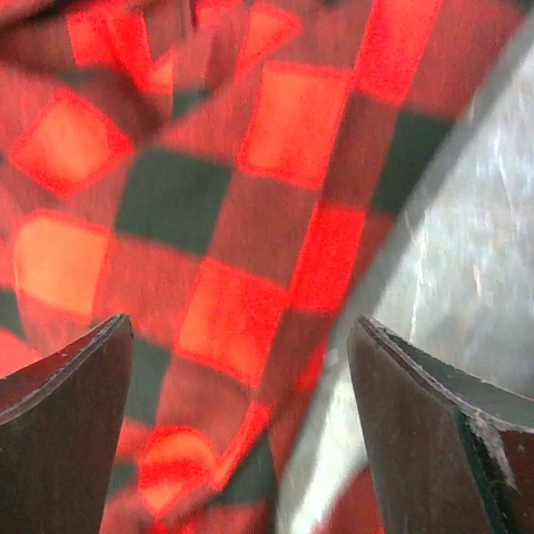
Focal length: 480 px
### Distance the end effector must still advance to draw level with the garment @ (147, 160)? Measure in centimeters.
7.1

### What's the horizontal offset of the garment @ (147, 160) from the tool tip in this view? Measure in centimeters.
3.7 to the left

